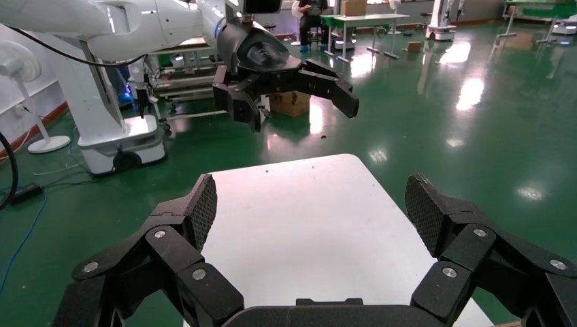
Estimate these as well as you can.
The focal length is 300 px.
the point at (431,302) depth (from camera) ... 7.0 cm
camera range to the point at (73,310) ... 7.2 cm
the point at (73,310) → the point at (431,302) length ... 8.7 cm
